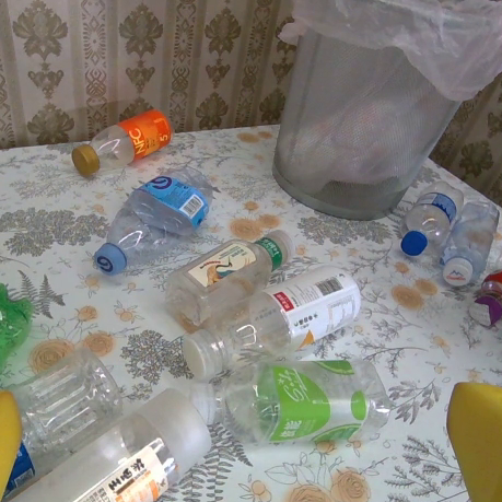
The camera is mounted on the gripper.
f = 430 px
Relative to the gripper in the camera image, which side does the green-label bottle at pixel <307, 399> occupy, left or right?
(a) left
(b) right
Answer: (b) right
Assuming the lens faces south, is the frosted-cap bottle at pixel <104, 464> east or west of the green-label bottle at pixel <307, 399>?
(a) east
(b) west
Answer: (a) east
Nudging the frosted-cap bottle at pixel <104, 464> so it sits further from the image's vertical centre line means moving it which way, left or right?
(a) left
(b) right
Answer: (a) left
